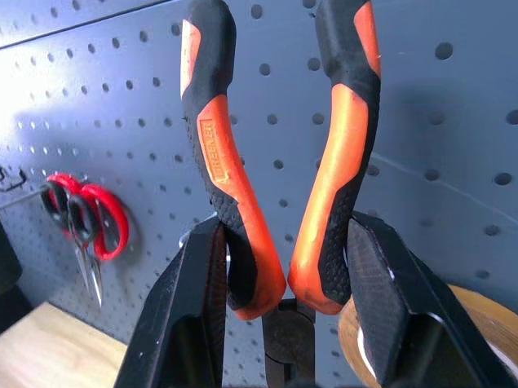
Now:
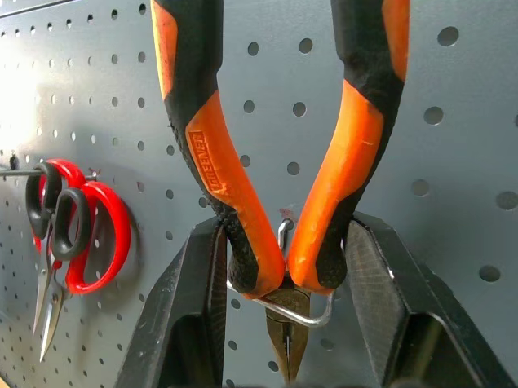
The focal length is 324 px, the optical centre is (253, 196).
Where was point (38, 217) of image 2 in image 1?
[59, 217]
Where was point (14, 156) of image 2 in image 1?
[21, 170]
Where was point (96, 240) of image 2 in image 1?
[106, 222]
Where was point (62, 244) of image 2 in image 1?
[83, 233]
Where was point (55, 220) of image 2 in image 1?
[71, 218]
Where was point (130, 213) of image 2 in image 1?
[121, 203]
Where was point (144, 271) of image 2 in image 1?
[144, 238]
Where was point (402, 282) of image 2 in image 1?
on the gripper
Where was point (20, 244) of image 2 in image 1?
[54, 232]
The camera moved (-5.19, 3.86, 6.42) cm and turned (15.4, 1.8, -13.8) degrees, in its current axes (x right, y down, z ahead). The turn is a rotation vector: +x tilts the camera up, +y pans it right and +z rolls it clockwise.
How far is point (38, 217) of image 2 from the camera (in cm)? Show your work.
Same point in image 1: (59, 217)
Lens distortion: small
Without the rotation = (59, 217) rotated by (-15.4, -1.8, 13.8) degrees = (28, 256)
Disparity in y = 256 - 217 = 39 px
Pixels from centre = 256 - 196 = 60 px
Depth = (focal length * move down - pixels from centre * move ahead) / disparity = (324 * 3.86 - 60 * 6.42) / 39 = (1250.64 - 385.2) / 39 = 865.44 / 39 = 22.2 cm
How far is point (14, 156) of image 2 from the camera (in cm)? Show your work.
Same point in image 1: (21, 170)
Lens distortion: small
Without the rotation = (21, 170) rotated by (-15.4, -1.8, 13.8) degrees = (10, 200)
Disparity in y = 200 - 156 = 44 px
Pixels from centre = 200 - 196 = 4 px
Depth = (focal length * move down - pixels from centre * move ahead) / disparity = (324 * 3.86 - 4 * 6.42) / 44 = (1250.64 - 25.68) / 44 = 1224.96 / 44 = 27.8 cm
